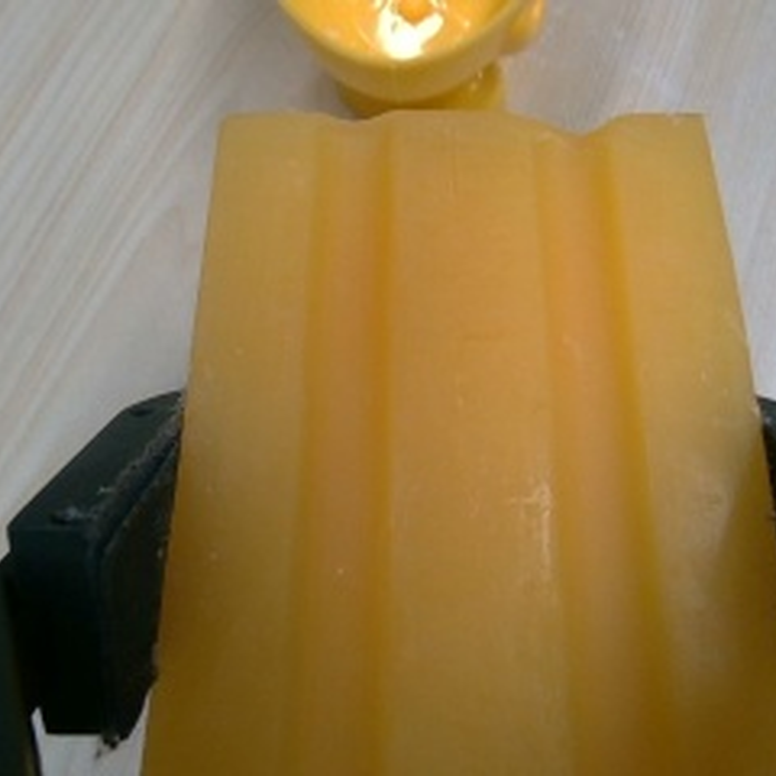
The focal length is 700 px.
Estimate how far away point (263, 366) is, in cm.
8.2
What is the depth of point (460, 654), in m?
0.072
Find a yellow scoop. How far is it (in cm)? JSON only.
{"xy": [405, 53], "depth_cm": 14.0}
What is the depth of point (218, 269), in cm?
8.6
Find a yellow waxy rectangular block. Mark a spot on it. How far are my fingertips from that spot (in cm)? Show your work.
Where the fingertips would meet: pixel (454, 435), depth ≈ 11.4 cm
Yellow waxy rectangular block: pixel (476, 590), depth ≈ 7.4 cm
Ahead = object depth − fingertip depth = 7.4 − 11.4 = -4.0 cm
Right of the fingertips ≈ -0.1 cm
Down from the fingertips ≈ 1.4 cm
Straight-line distance = √(ahead² + right² + down²) = √((-4.0)² + (-0.1)² + 1.4²) = 4.2 cm
